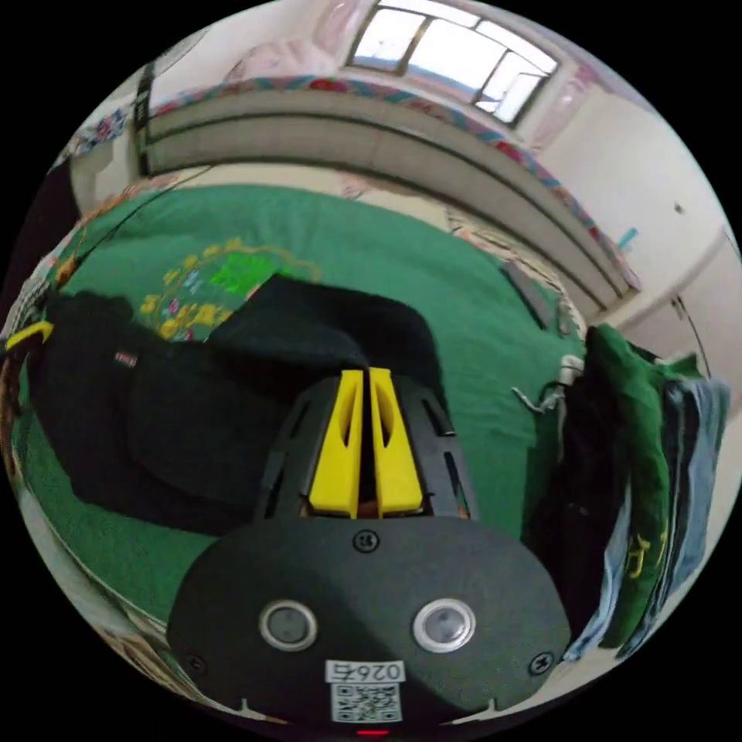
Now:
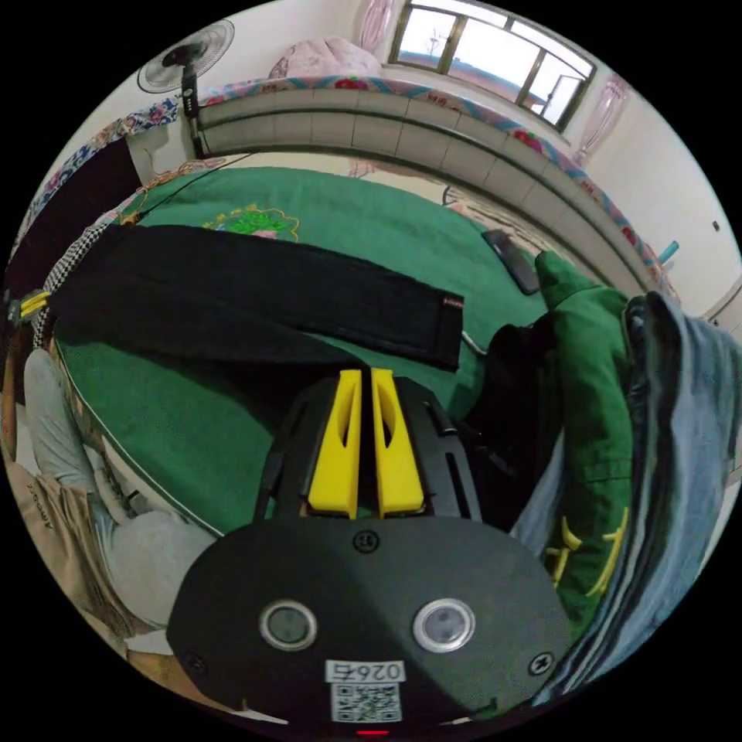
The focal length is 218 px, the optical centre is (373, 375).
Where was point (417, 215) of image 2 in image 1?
[441, 252]
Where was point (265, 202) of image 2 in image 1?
[253, 235]
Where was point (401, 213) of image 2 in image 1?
[427, 251]
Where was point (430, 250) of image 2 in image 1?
[470, 299]
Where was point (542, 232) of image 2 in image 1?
[514, 238]
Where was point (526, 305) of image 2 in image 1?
[547, 342]
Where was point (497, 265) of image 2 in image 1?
[520, 304]
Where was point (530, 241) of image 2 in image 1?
[526, 262]
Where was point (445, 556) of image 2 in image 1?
on the gripper
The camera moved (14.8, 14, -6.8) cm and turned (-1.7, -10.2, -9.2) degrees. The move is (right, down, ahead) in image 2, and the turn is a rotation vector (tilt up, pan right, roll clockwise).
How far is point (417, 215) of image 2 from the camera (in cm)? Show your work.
Match in image 1: (441, 252)
Lens distortion: too large to triangulate
Estimated depth ≈ 43.0 cm
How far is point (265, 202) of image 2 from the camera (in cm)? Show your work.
Match in image 1: (253, 235)
Lens distortion: too large to triangulate
Estimated depth ≈ 38.9 cm
